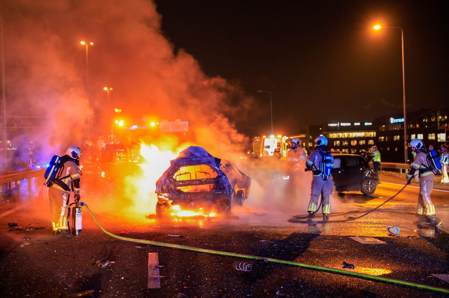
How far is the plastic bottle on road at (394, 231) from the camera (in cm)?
666.0
